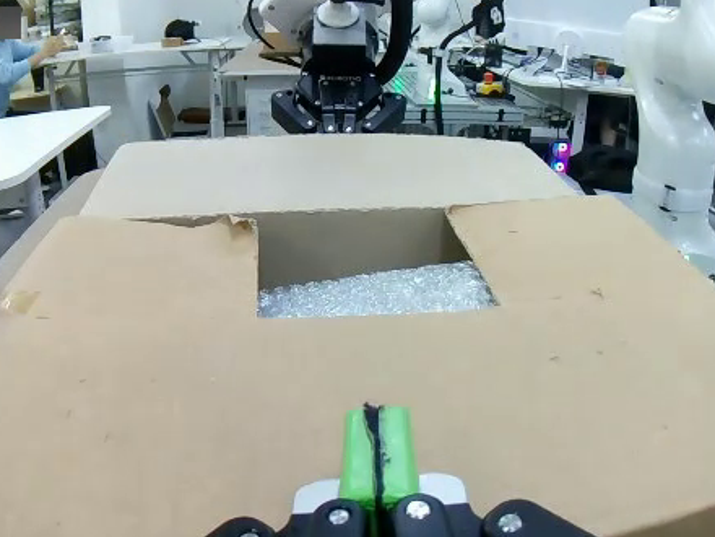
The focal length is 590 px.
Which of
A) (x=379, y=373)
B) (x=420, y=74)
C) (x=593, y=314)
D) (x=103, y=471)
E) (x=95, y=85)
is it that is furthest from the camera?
(x=95, y=85)

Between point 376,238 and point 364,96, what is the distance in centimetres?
21.6

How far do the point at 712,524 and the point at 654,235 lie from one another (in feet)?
0.67

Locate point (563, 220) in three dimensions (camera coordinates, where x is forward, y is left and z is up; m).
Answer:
(0.336, -0.123, 0.029)

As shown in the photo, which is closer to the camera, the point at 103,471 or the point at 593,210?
the point at 103,471

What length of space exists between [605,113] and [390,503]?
2.54 meters

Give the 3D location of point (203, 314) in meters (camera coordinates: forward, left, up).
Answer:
(0.237, 0.063, -0.019)

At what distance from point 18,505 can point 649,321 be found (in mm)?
248

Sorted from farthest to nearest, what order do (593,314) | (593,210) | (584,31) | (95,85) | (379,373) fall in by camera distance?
(95,85) → (584,31) → (593,210) → (593,314) → (379,373)

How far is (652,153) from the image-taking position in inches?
26.16

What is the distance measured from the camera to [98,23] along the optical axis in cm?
331.6

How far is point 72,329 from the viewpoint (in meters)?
0.22

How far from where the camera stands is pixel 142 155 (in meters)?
0.42

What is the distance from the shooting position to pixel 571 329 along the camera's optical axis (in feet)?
0.75

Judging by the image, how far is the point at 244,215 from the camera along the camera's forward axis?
346 millimetres

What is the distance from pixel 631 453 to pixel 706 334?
9.3 cm

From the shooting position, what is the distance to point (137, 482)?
0.15 m

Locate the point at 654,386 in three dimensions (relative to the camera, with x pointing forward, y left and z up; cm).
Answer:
(19.6, -11.0, -4.3)

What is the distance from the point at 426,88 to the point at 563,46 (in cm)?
58.1

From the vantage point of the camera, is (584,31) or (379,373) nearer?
(379,373)

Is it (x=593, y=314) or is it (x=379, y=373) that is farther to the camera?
(x=593, y=314)

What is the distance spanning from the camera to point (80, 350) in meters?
0.21

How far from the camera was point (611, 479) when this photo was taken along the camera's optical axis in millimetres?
158
